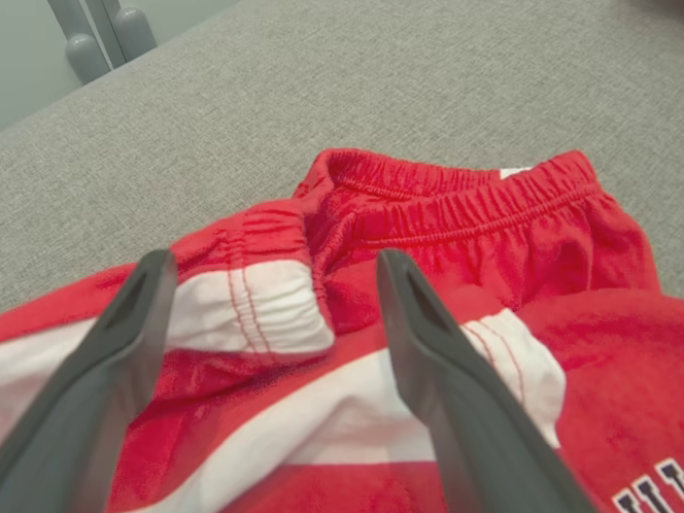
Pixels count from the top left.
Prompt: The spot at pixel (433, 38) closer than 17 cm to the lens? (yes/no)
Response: no

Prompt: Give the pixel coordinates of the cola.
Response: not visible

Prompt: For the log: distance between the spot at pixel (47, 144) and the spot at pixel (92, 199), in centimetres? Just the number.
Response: 6.8

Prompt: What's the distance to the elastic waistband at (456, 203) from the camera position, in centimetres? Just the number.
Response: 18.8

